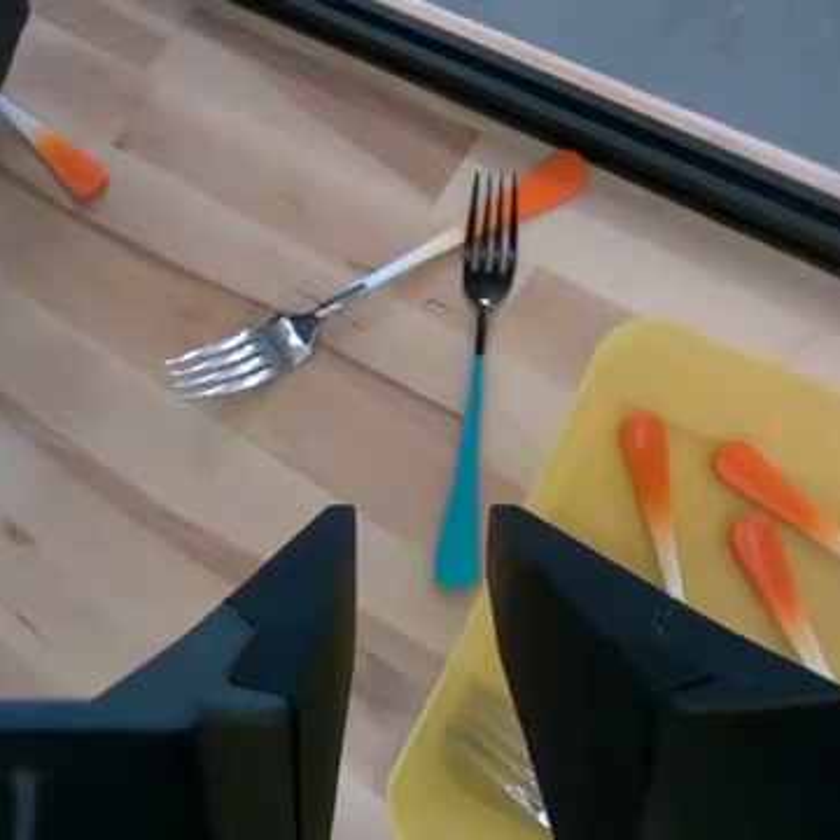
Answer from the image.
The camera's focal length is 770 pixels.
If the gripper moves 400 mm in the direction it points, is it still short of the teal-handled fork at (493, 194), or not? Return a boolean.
False
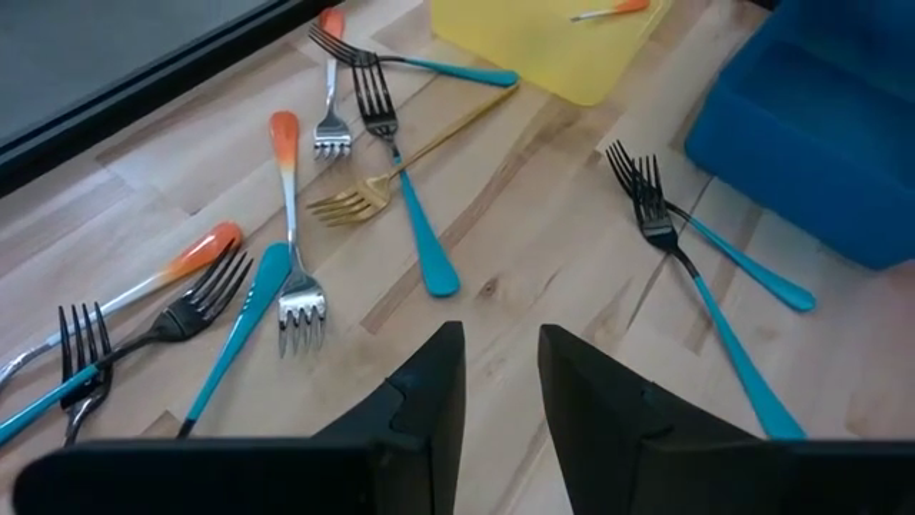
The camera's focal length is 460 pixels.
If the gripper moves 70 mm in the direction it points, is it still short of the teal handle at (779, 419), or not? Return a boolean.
True
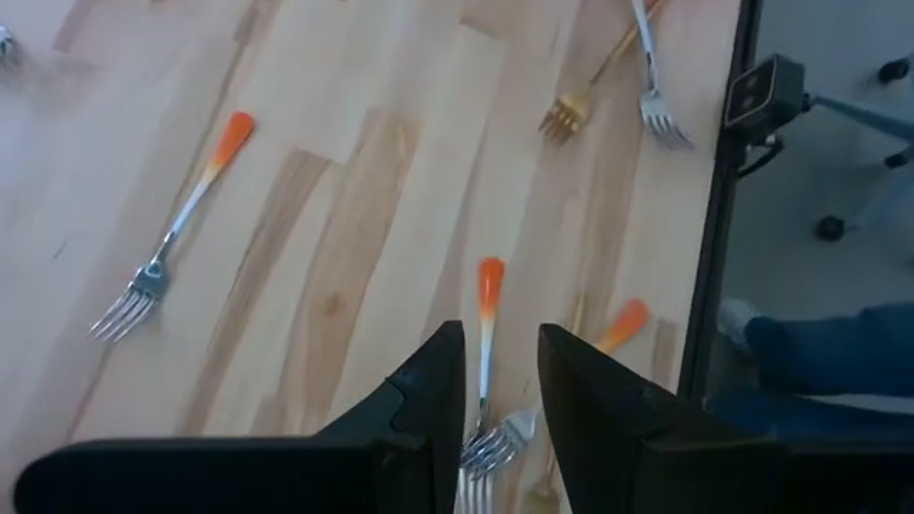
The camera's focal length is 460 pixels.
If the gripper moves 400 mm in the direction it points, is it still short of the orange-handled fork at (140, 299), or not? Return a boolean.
False
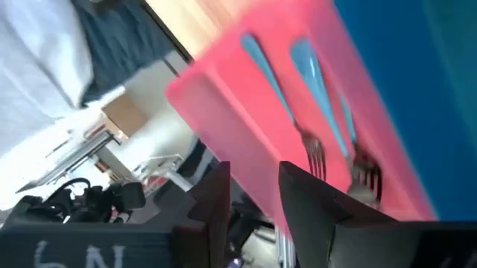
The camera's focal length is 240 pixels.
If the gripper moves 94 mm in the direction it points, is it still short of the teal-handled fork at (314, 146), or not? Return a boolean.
True
